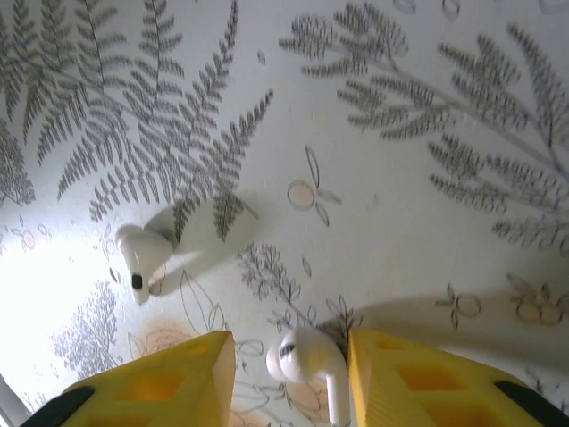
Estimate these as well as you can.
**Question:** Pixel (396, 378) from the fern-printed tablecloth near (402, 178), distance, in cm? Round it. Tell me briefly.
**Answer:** ~5 centimeters

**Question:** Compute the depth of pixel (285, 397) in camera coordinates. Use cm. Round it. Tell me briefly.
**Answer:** Looks like 12 centimeters.

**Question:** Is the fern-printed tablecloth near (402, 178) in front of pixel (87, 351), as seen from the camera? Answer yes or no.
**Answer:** Yes.

